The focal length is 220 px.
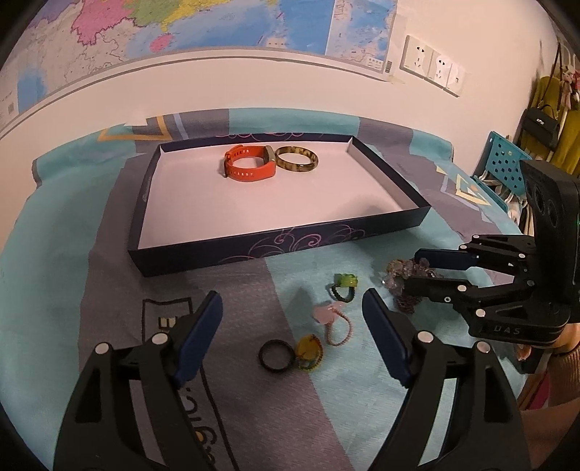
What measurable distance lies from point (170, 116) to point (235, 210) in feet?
0.77

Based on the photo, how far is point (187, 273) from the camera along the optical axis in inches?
6.23

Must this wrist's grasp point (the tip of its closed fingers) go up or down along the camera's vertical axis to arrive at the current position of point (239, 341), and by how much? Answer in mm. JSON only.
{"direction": "down", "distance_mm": 35}

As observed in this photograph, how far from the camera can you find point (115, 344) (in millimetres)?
105

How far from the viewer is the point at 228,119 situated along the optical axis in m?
0.32

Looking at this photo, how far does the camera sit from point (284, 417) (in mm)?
98

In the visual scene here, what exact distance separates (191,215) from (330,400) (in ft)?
0.63

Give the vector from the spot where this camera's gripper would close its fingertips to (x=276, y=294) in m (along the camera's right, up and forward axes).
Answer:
(-0.011, -0.009, 0.029)

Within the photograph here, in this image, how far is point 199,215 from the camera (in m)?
0.20

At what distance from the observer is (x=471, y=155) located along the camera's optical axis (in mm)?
601

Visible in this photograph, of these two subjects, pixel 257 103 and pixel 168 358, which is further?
pixel 257 103

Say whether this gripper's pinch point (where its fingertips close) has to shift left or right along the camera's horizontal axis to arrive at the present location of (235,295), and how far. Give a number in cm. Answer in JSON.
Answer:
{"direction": "left", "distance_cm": 4.1}

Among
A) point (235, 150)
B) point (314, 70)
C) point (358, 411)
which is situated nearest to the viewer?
point (358, 411)

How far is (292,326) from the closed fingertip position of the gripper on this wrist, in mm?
31

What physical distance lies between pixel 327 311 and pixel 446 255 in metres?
0.12

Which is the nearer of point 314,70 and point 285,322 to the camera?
point 285,322

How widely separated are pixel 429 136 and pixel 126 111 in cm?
69.1

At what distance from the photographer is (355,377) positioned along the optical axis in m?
0.12

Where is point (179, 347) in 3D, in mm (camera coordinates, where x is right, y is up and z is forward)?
(-41, -41, 66)

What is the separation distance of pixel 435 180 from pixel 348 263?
30.6cm

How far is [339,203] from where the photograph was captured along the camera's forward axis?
0.809ft

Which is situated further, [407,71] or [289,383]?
[407,71]

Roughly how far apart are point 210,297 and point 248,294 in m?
0.06

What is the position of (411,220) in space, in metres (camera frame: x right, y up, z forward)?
(0.134, 0.015, 0.223)

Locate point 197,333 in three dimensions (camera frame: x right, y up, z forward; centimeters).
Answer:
(-3.9, -4.1, 7.9)

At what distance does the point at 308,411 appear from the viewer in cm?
10.3

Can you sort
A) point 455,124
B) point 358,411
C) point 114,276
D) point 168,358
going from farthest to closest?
point 455,124, point 114,276, point 358,411, point 168,358
